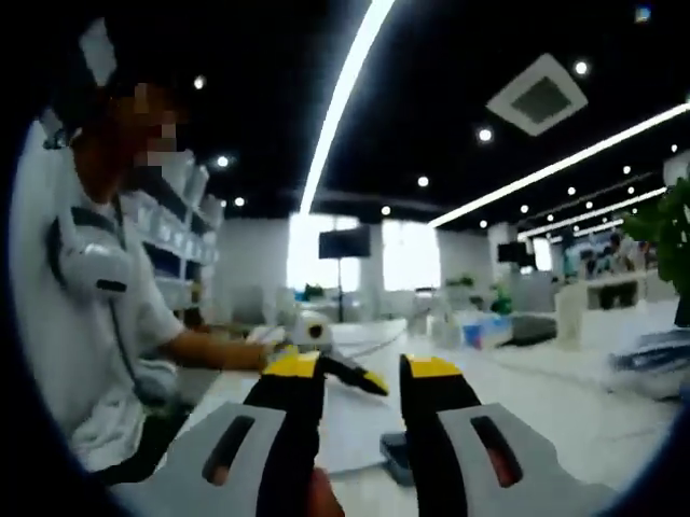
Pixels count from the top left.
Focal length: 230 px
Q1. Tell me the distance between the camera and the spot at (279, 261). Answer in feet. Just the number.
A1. 14.8

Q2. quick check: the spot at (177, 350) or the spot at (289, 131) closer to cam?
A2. spot at (177, 350)

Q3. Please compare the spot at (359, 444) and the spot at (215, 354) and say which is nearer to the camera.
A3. spot at (359, 444)

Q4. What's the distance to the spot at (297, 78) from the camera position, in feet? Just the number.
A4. 5.6

